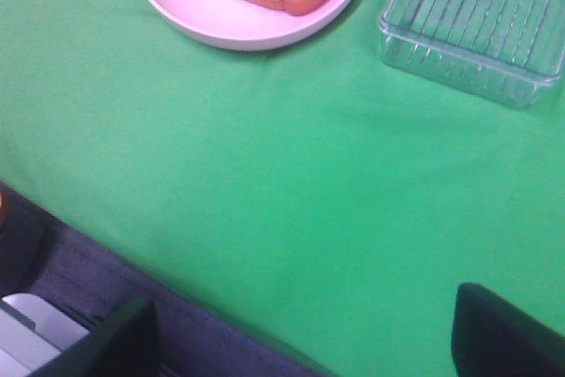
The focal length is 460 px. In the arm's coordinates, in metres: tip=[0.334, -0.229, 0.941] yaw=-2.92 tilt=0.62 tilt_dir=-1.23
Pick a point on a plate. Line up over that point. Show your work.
Plate: pixel (221, 21)
Where the gripper would land: (315, 322)
Offset right in the image ~ -0.078 m
Offset up in the image ~ 0.252 m
Image right, in the arm's axes = (cos(yaw), sin(yaw)) = (cos(-2.92), sin(-2.92)) = (-0.976, -0.220)
Image up, in the arm's axes = (-sin(yaw), cos(yaw)) = (0.220, -0.976)
Move = offset right * image right + offset up * image up = -0.078 * (-0.976, -0.220) + 0.252 * (0.220, -0.976) = (0.132, -0.229) m
Goal = tip + move = (0.334, -0.229) + (0.132, -0.229) = (0.466, -0.458) m
Distance to move = sqrt(0.132**2 + (-0.229)**2) = 0.264 m
Lined up already (within 0.02 m)? 0.264 >= 0.02, so no
